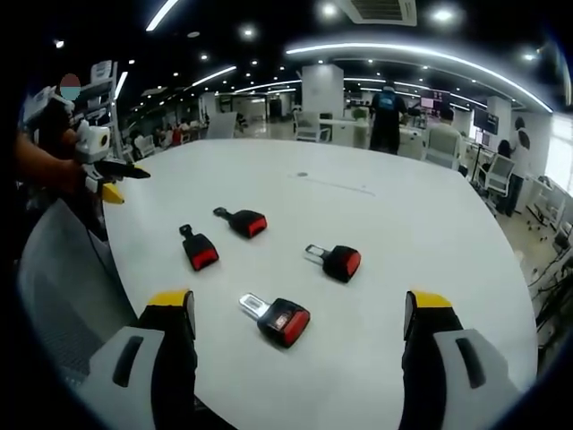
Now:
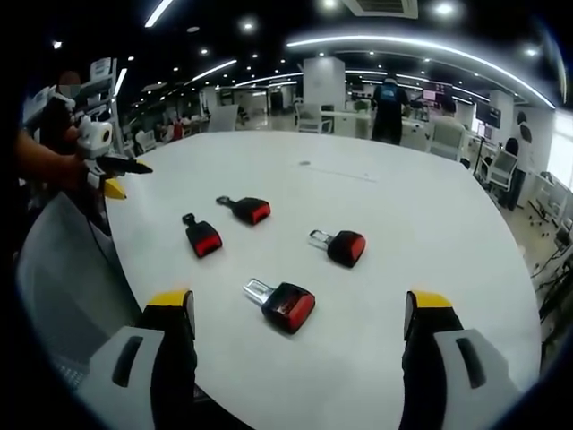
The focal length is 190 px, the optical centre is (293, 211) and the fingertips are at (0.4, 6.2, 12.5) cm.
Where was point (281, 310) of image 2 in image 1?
[276, 326]
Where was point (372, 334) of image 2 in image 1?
[367, 348]
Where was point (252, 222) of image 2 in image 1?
[249, 235]
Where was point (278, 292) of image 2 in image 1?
[274, 307]
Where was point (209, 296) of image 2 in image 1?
[206, 308]
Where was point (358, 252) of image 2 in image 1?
[353, 267]
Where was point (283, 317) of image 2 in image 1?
[278, 332]
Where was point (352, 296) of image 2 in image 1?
[347, 311]
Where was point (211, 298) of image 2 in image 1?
[208, 310]
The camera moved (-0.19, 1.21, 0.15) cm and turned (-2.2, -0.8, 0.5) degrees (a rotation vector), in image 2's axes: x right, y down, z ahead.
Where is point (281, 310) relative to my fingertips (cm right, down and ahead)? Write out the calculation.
Match in image 1: (276, 326)
Lens distortion: too large to triangulate
Depth ≈ 18.4 cm
Right of the camera ≈ -1.3 cm
Down from the camera ≈ 10.6 cm
From the fingertips = (right, down, depth) - fingertips = (-1.3, 10.6, 18.4) - (0.4, 6.2, 12.5) = (-1.7, 4.4, 5.9) cm
If I closed now, would that point be between the fingertips? no
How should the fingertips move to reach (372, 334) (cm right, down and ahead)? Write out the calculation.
Match in image 1: (367, 348)
Lens distortion: too large to triangulate
Depth ≈ 17.0 cm
Right of the camera ≈ 9.2 cm
Down from the camera ≈ 14.1 cm
From the fingertips = (right, down, depth) - fingertips = (9.2, 14.1, 17.0) - (0.4, 6.2, 12.5) = (8.8, 7.9, 4.5) cm
If I closed now, would that point be between the fingertips? no
